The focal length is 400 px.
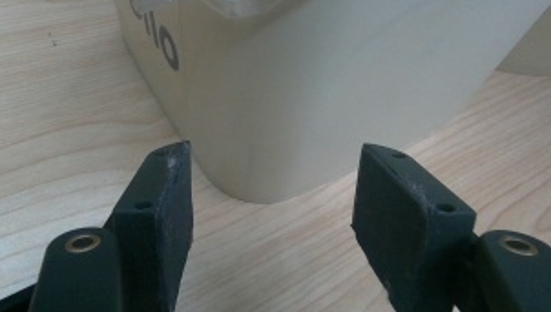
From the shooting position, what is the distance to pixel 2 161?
14.9 cm

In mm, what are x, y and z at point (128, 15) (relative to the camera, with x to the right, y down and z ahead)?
(-62, -60, 163)

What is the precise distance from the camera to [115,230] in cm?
7.0

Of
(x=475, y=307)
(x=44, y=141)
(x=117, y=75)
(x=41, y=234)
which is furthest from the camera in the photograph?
(x=117, y=75)

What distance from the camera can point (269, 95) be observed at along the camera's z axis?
4.19 inches

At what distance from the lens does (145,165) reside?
0.294 ft

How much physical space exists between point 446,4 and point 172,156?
82mm

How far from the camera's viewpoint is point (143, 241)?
0.233 feet

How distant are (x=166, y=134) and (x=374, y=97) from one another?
89mm

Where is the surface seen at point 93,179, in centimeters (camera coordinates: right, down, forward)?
(-7.2, 0.9, 15.1)

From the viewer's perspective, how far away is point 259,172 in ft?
0.452

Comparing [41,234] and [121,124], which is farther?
[121,124]

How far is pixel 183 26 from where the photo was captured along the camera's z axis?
11.3cm

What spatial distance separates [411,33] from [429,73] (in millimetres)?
32

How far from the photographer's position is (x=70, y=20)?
0.205 m

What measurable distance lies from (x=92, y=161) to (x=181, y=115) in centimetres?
4.2

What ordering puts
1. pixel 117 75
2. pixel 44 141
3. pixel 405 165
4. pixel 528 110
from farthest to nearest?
pixel 528 110
pixel 117 75
pixel 44 141
pixel 405 165

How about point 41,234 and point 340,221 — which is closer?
point 41,234

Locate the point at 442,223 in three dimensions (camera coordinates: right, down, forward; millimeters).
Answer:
(30, 12, 75)

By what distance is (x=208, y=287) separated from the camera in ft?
0.438

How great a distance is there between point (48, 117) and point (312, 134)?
118 mm

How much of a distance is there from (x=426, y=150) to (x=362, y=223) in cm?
9.8

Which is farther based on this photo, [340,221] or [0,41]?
[0,41]
